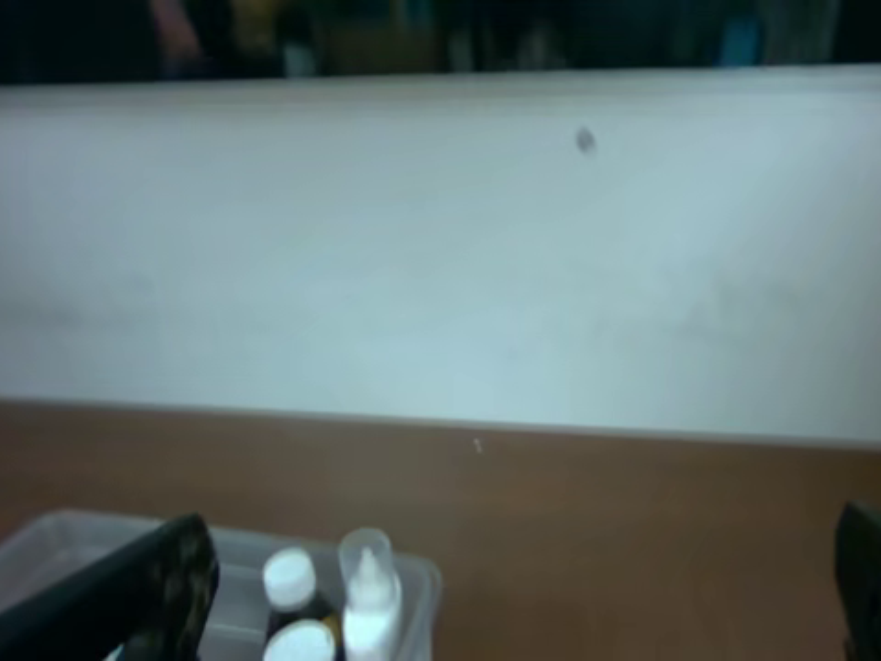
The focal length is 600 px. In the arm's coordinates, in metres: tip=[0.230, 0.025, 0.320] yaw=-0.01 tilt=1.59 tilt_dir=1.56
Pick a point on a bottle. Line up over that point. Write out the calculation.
Bottle: at (366, 548)
Going straight down, the gripper lands: below the image
Error right in the image ≈ -0.086 m
Error up in the image ≈ 0.199 m
Image right, in the arm's axes = (cos(yaw), sin(yaw)) = (cos(-0.01), sin(-0.01)) = (1.000, -0.010)
Image up, in the arm's axes = (-sin(yaw), cos(yaw)) = (0.010, 1.000)
Move = error right * image right + error up * image up = -0.086 * (1.000, -0.010) + 0.199 * (0.010, 1.000) = (-0.084, 0.200) m
New position = tip + move = (0.230, 0.025) + (-0.084, 0.200) = (0.146, 0.225) m
Length of the move = sqrt((-0.084)^2 + 0.200^2) = 0.217 m
Lined up before moving (within 0.02 m)? 0.217 >= 0.02, so no
